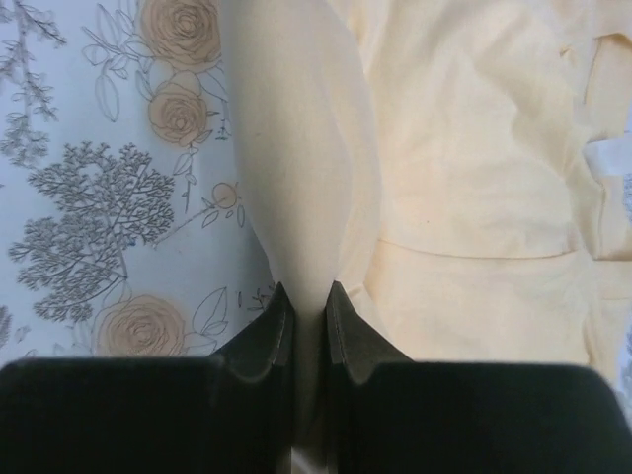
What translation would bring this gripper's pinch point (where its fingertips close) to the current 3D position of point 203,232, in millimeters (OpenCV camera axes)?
(-53, -23, 39)

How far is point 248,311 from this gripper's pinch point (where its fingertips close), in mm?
61

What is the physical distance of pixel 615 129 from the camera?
10.01 inches

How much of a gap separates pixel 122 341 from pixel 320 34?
0.165m

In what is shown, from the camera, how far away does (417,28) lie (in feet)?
0.654

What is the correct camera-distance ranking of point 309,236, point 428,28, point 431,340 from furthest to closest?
point 431,340 → point 428,28 → point 309,236

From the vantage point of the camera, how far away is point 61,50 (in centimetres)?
16.6

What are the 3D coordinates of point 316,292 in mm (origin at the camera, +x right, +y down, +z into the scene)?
(0, 16, 120)

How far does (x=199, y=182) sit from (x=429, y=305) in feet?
0.460

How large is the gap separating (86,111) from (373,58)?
0.451 feet

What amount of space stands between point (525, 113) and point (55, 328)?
272 mm

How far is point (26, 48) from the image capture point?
0.531 feet

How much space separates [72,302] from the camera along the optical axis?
0.572ft

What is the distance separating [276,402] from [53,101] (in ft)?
0.566

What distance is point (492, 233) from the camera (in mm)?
229

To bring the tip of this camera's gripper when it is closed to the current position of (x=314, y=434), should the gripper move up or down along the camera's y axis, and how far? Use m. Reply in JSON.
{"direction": "down", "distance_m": 0.037}

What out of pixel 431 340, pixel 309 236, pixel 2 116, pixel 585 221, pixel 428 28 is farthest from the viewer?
pixel 585 221

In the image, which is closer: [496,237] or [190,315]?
[190,315]

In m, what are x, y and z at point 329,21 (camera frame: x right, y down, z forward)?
(0.006, -0.100, 0.175)

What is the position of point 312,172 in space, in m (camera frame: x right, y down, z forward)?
(-0.001, -0.023, 0.127)

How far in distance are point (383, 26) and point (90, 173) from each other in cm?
15.8

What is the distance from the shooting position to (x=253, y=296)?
19.8 cm

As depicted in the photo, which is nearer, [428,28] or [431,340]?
[428,28]

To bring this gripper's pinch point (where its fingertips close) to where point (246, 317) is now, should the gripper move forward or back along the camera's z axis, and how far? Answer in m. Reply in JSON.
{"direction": "forward", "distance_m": 0.048}

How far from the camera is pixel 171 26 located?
17.7 centimetres

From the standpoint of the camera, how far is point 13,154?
16.4 cm

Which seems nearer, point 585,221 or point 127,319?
point 127,319
